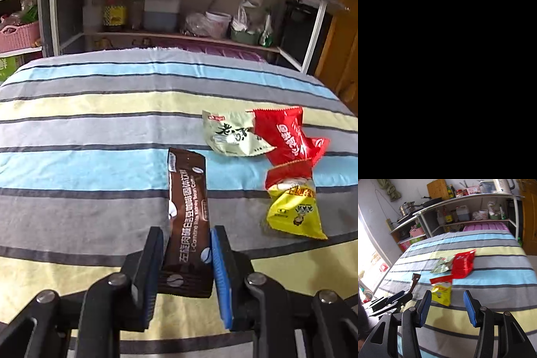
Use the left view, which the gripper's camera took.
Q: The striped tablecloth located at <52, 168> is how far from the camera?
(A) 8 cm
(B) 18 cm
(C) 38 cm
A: (B)
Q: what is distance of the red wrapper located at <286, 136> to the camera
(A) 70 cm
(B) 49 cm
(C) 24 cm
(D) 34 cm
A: (C)
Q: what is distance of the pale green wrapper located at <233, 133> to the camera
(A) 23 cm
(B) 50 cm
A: (A)
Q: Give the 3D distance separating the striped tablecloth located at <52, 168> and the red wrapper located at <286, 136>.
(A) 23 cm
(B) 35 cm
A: (A)
